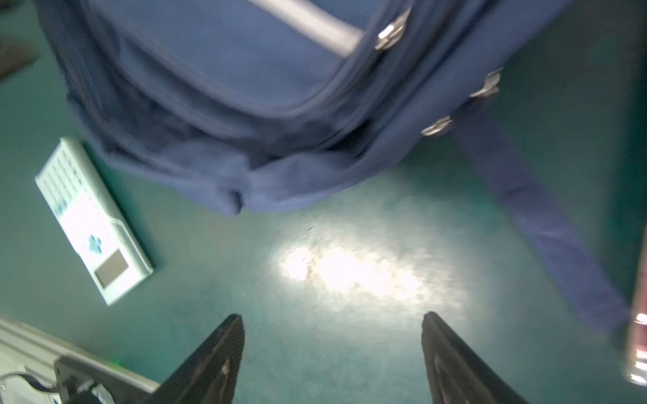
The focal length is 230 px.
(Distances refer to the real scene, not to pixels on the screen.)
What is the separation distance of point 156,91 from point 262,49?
0.322 feet

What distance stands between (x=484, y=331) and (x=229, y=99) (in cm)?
22.9

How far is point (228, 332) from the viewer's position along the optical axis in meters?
0.08

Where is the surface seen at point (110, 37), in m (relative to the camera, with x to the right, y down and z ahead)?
(-0.156, -0.113, 0.168)

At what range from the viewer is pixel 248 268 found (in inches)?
8.84

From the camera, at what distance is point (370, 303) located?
0.19 meters

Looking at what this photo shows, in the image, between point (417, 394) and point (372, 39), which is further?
point (417, 394)

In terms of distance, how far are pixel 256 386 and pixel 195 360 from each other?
0.748 feet

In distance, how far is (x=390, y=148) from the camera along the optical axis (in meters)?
0.13

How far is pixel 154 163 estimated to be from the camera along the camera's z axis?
18.3 centimetres

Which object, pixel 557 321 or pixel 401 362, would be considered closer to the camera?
pixel 557 321

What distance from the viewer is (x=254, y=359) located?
24.2cm

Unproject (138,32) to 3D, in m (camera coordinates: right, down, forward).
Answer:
(-0.123, -0.104, 0.152)

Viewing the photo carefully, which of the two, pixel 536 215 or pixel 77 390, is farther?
pixel 77 390

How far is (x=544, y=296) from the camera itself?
0.15m

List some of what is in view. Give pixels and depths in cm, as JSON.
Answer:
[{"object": "backpack strap", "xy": [529, 209], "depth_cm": 14.8}, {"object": "calculator", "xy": [93, 223], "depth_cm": 26.3}]

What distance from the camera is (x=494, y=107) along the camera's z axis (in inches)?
5.67

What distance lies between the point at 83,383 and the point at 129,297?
15.4cm
